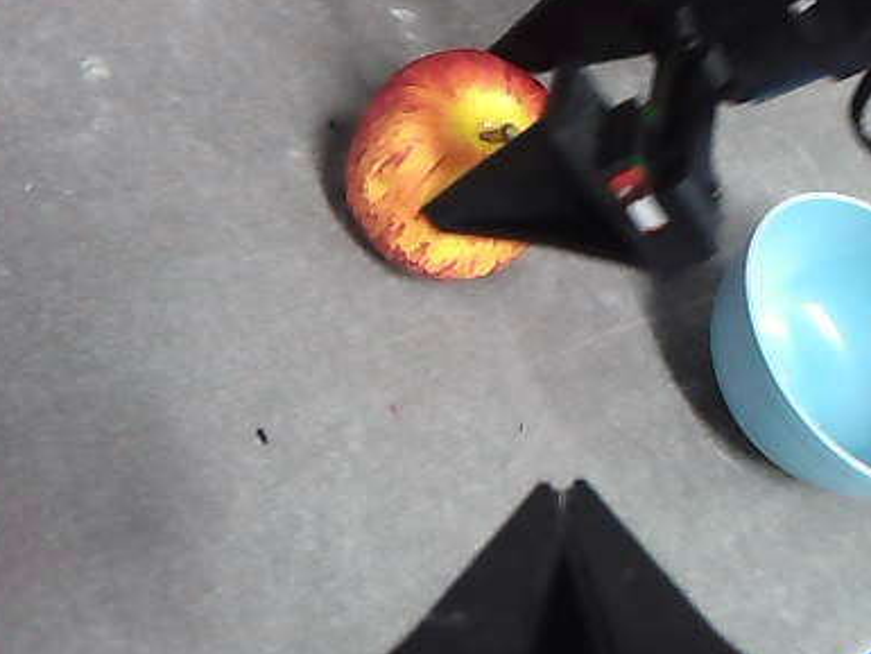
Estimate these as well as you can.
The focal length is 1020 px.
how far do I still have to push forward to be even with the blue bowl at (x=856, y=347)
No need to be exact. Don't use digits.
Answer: twenty-nine centimetres
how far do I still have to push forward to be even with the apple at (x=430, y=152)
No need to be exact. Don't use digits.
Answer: twenty-one centimetres
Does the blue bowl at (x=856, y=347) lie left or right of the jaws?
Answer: right
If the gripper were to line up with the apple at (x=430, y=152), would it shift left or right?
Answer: left
